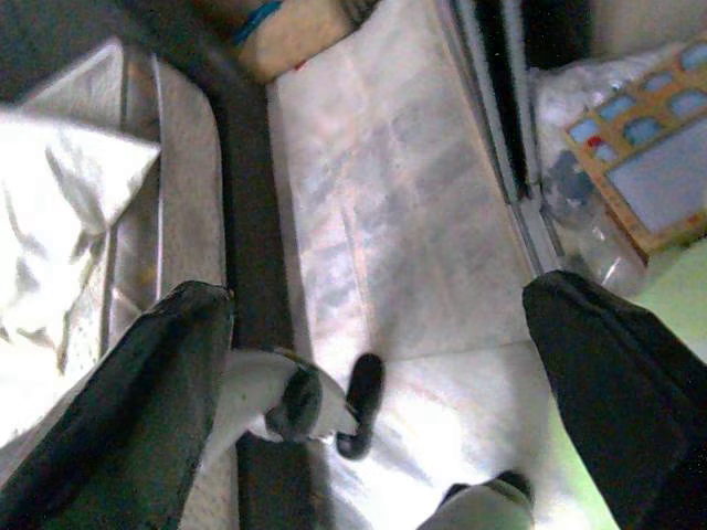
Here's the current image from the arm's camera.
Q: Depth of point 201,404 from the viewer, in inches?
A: Approximately 3.4 in.
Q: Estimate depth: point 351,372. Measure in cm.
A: Estimated at 78.3 cm.
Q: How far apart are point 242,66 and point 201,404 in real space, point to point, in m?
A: About 1.053 m.
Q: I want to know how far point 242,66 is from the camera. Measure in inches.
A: It's roughly 39.6 in from the lens.
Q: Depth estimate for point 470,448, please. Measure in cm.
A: The depth is 67.4 cm.
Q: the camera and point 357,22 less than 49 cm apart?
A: no
